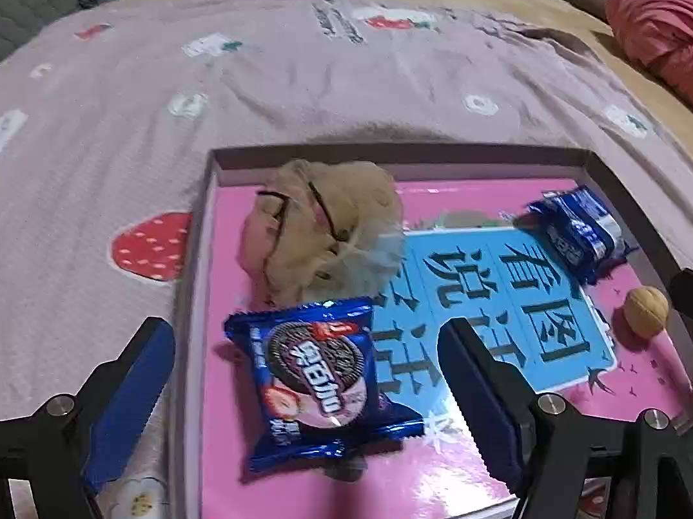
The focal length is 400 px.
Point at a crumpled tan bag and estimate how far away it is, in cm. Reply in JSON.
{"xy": [323, 239], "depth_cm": 18.8}
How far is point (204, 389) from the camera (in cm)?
16.5
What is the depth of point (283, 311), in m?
0.17
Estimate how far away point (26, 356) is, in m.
0.16
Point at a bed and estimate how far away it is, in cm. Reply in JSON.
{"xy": [59, 174], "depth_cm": 26.4}
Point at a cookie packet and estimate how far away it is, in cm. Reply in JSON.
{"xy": [327, 384], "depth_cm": 14.7}
